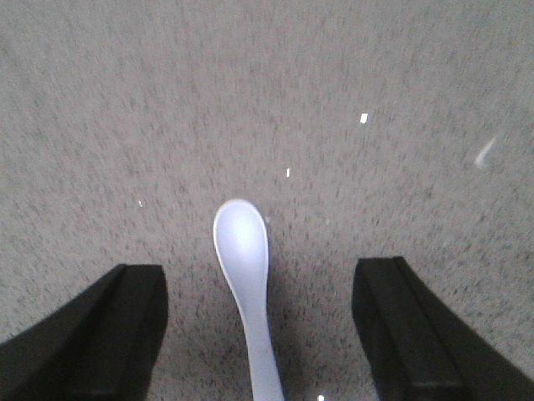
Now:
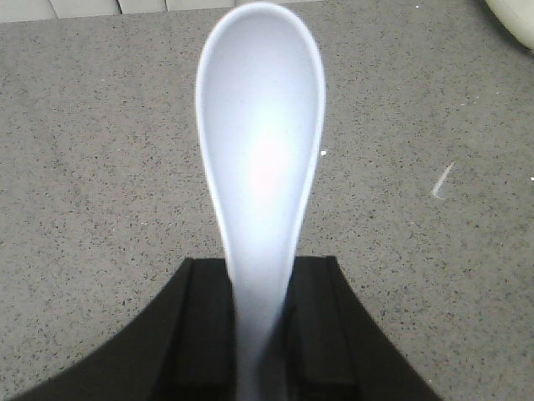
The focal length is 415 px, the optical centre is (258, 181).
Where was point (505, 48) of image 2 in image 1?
out of view
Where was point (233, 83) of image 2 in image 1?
moved
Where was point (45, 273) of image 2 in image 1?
[15, 266]
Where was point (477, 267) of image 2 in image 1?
out of view
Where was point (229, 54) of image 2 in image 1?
moved
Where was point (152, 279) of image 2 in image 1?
hidden
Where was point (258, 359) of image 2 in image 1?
moved
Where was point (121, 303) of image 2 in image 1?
hidden
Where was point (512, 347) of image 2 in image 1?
out of view
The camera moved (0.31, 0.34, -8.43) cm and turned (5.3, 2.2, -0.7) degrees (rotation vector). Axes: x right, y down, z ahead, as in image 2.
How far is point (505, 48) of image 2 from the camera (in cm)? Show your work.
Match in image 1: out of view, so can't triangulate
Estimated depth ~ 53.4 cm
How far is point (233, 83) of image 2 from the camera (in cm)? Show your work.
Match in image 1: it moved, so can't triangulate
Estimated depth ~ 11.5 cm
